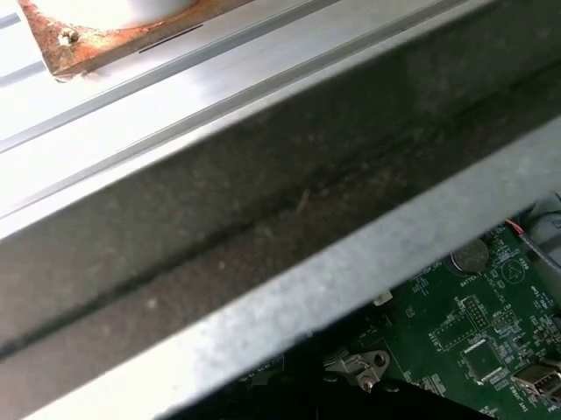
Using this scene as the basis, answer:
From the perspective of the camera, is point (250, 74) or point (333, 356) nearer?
point (333, 356)

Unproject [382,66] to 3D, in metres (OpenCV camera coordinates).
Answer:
(0.009, -0.013, 0.030)

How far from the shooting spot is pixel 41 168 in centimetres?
20.1

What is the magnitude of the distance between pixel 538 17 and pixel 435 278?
164 mm

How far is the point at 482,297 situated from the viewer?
0.18 m

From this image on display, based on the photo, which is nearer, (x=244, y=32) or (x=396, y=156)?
(x=396, y=156)

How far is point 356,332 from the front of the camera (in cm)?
16.9

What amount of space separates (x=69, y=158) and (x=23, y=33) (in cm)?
9.0

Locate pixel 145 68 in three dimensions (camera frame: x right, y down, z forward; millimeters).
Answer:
(-84, -91, 215)

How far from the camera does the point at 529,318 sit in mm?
175

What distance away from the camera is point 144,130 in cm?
20.8

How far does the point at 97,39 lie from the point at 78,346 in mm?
237

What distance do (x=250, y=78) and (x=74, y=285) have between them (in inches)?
8.26

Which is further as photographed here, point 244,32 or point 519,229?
point 244,32

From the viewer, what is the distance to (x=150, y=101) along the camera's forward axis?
0.21 metres

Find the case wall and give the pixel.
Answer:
[289,289]

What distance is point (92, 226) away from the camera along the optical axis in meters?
0.03

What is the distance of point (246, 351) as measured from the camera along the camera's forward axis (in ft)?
0.09
